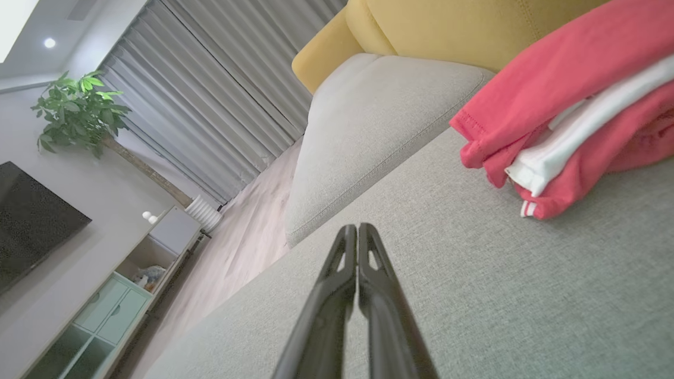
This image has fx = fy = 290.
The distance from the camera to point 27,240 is 78.7 inches.
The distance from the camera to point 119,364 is 83.6 inches.
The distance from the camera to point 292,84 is 137.8 inches.
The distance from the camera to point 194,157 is 149.8 inches.
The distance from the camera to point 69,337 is 68.2 inches.
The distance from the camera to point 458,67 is 24.2 inches.
